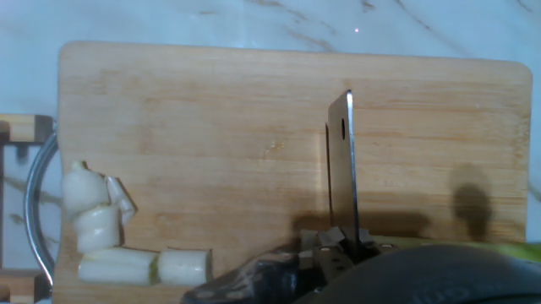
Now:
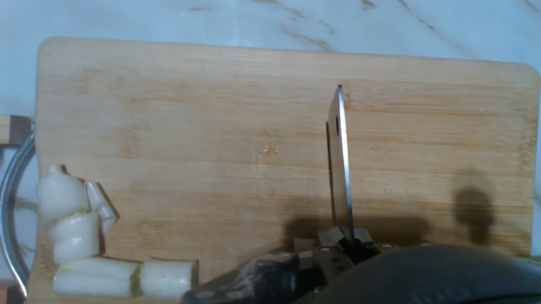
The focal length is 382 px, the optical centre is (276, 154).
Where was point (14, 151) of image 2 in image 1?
[38, 149]
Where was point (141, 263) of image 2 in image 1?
[159, 252]
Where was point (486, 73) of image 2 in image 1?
[482, 70]
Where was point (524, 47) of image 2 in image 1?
[519, 45]
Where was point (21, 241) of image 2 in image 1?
[46, 233]
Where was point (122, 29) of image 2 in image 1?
[136, 33]
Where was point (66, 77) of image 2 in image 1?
[86, 79]
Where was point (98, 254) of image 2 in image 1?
[118, 244]
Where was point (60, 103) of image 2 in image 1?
[81, 104]
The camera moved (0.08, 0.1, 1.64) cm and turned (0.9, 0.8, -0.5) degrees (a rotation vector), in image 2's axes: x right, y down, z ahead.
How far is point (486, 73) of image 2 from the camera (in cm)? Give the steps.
Same point in image 1: (482, 70)
Lens distortion: small
Corrected for the turn = (482, 70) rotated by (-0.9, -0.8, 0.5) degrees = (475, 79)
Shift in x = 475 - 486 = -11 px
Pixels from centre = 475 - 276 = 199 px
Depth = (focal length × move right - pixels from centre × move ahead) / shift = (382 × 0.08 - 199 × 1.64) / (-11) = (30.56 - 326.36) / (-11) = -295.8 / (-11) = 26.9 cm
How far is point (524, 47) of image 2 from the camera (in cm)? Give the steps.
Same point in image 1: (519, 45)
Lens distortion: small
Corrected for the turn = (519, 45) rotated by (-0.9, -0.8, 0.5) degrees = (511, 54)
Shift in x = 511 - 524 = -13 px
Pixels from centre = 511 - 276 = 235 px
Depth = (focal length × move right - pixels from centre × move ahead) / shift = (382 × 0.08 - 235 × 1.64) / (-13) = (30.56 - 385.4) / (-13) = -354.84 / (-13) = 27.3 cm
